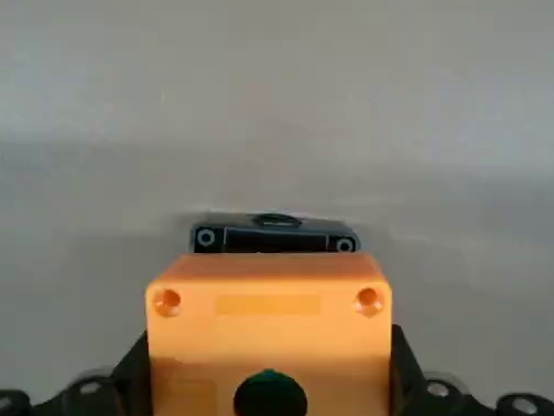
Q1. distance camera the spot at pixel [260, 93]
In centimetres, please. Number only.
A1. 19.7

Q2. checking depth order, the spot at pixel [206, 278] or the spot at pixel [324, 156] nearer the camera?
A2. spot at pixel [206, 278]

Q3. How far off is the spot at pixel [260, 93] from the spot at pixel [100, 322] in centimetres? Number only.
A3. 13.2

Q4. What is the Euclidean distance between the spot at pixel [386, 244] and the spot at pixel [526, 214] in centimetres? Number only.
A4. 7.2

